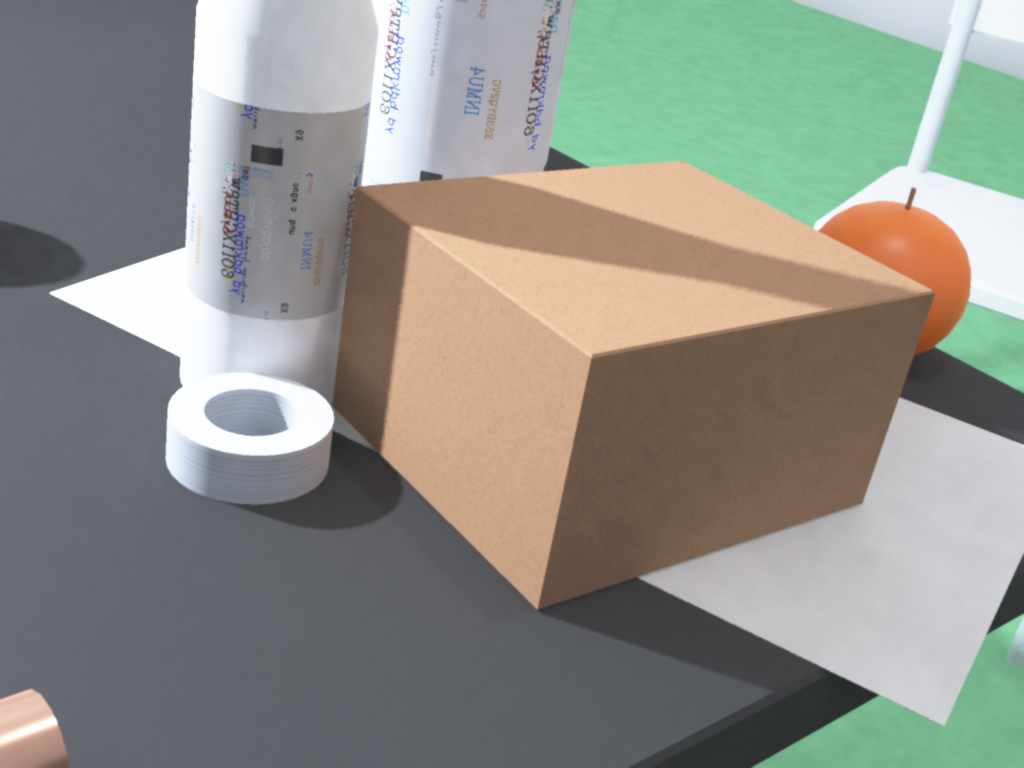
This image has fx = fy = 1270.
[INFO] which farther the spot at <392, 63> or the box near <616, 365>: The spot at <392, 63>
[INFO] farther one between the spot at <700, 579> and the spot at <86, 137>: The spot at <86, 137>
[INFO] 3D distance between the spot at <519, 515> and the box near <616, 365>: 2.4 in
[INFO] point-to-point distance the spot at <86, 137>–the spot at <700, 579>: 17.6 in
[INFO] the spot at <519, 515> camera range: 15.3 in
[INFO] real distance the spot at <392, 63> to the spot at <771, 483>: 9.3 in
[INFO] real distance the spot at <362, 317> to the spot at <412, 221>: 1.9 in
